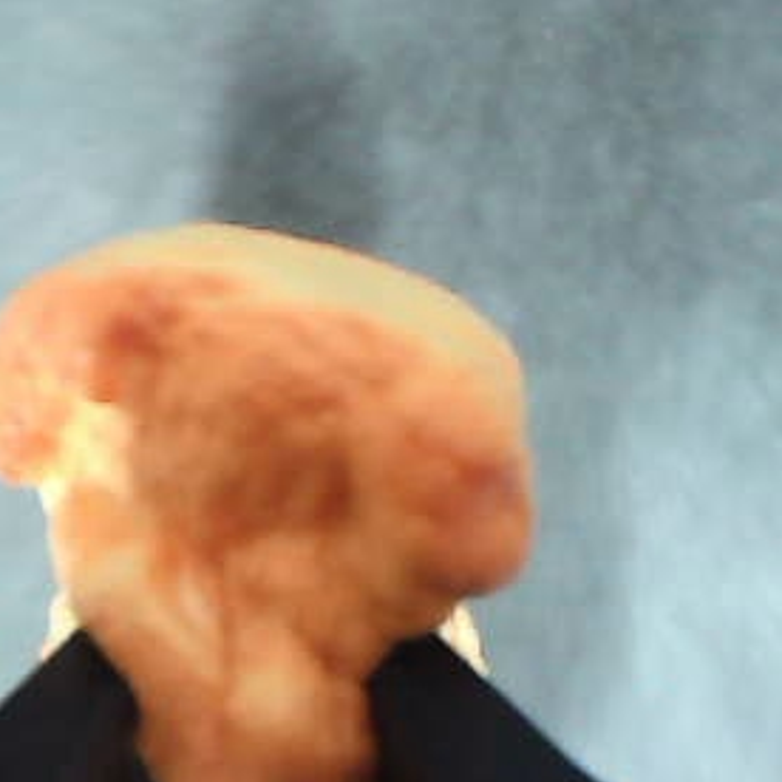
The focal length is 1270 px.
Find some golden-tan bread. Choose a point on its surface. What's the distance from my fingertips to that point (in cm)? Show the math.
Where the fingertips would meet: at (257, 614), depth ≈ 12.3 cm
Golden-tan bread: at (264, 426), depth ≈ 9.4 cm
Forward = object depth - fingertip depth = 9.4 - 12.3 = -2.9 cm
Right of the fingertips ≈ 0.0 cm
Down from the fingertips ≈ -2.1 cm
Straight-line distance = sqrt(forward^2 + right^2 + down^2) = sqrt((-2.9)^2 + 0.0^2 + (-2.1)^2) = 3.6 cm
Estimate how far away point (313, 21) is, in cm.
14.8
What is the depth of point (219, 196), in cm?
15.5
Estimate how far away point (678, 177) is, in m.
0.14
